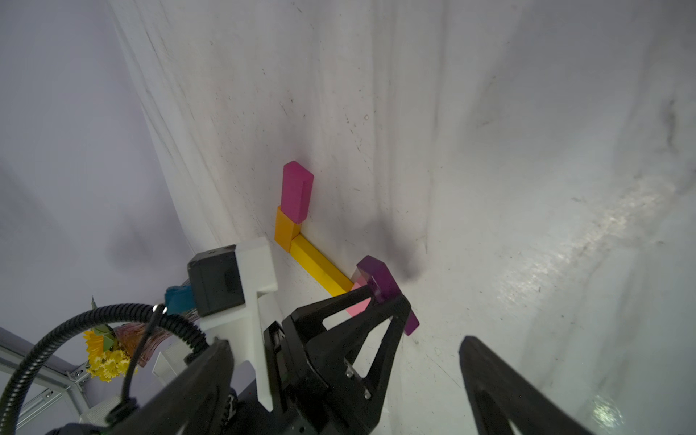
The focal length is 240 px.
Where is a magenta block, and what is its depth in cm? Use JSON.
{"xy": [297, 191], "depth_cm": 24.6}
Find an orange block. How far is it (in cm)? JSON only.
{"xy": [286, 229], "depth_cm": 29.3}
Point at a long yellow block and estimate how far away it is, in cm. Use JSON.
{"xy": [320, 269], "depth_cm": 28.8}
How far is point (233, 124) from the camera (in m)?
0.290
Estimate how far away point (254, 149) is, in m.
0.288
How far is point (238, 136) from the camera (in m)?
0.295
